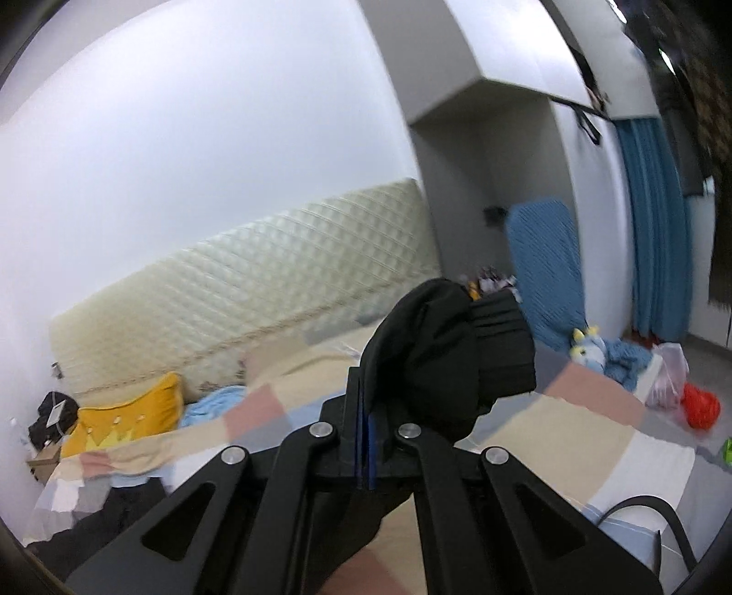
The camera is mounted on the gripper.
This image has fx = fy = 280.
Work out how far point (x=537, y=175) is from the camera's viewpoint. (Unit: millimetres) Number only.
836
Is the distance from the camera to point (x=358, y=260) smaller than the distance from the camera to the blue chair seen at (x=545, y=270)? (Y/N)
N
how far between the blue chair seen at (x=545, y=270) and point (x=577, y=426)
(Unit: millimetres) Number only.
483
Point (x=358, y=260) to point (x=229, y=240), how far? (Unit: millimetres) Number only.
441
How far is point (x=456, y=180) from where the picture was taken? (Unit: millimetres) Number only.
1027
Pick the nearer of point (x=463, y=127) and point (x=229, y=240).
point (x=229, y=240)
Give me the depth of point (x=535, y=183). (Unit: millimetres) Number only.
863
